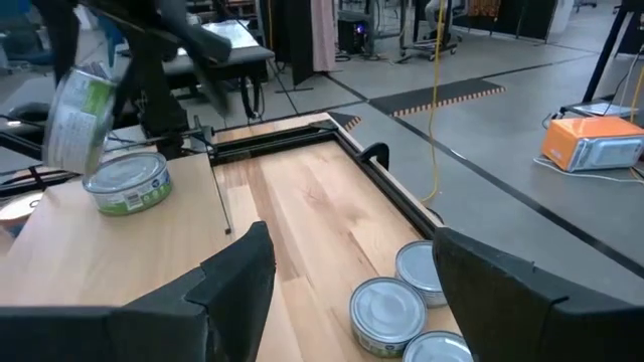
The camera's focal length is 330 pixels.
Pushing the tin seen at (128,186) leftward: does that bring it nearer the image centre?
No
Which way should the gripper move sideways to back away from the lid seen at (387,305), left or right, from the camera's view?
Left
